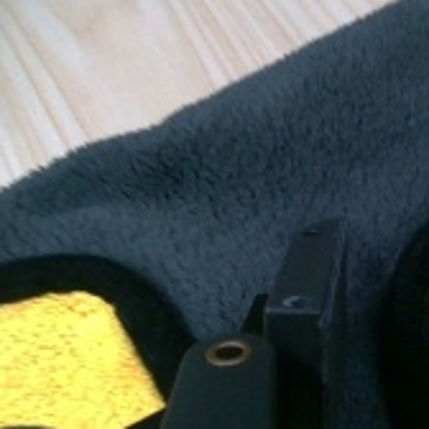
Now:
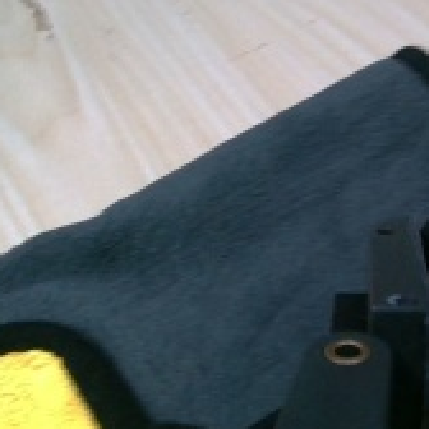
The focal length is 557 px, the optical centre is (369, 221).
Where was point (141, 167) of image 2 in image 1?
[209, 69]
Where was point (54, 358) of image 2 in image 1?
[104, 304]
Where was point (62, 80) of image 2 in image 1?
out of view
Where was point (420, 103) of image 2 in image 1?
out of view
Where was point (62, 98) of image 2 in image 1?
out of view
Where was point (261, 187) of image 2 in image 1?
[366, 97]
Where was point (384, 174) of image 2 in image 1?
out of view
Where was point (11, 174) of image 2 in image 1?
[53, 73]
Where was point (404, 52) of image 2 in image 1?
out of view
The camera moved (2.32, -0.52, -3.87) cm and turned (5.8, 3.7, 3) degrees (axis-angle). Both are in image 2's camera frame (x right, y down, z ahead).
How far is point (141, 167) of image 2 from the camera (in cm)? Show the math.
Same point in image 1: (209, 69)
Lens distortion: small
Without the rotation = (209, 69) rotated by (-5.8, -3.7, -3) degrees = (167, 135)
Disparity in y = 135 - 167 = -32 px
Pixels from centre = 135 - 221 = -86 px
Depth = (focal length * move down - pixels from centre * move ahead) / disparity = (557 * (-0.52) - (-86) * (-3.87)) / (-32) = (-289.64 - 332.82) / (-32) = -622.46 / (-32) = 19.5 cm
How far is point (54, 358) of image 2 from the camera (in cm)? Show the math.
Same point in image 1: (104, 304)
Lens distortion: small
Without the rotation = (104, 304) rotated by (-5.8, -3.7, -3) degrees = (58, 382)
Disparity in y = 382 - 358 = 24 px
Pixels from centre = 382 - 221 = 161 px
Depth = (focal length * move down - pixels from centre * move ahead) / disparity = (557 * (-0.52) - 161 * (-3.87)) / 24 = (-289.64 - (-623.07)) / 24 = 333.43 / 24 = 13.9 cm
